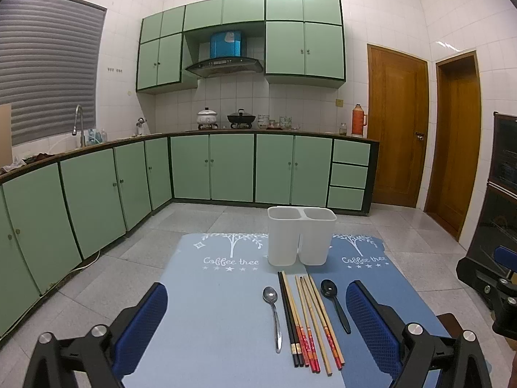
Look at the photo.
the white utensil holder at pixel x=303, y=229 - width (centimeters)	14.4
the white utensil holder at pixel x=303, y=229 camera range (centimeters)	47.3
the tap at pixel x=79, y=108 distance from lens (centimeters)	123.9
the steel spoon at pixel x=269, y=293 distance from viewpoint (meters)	0.415
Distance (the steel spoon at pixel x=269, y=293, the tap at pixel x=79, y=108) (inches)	79.2
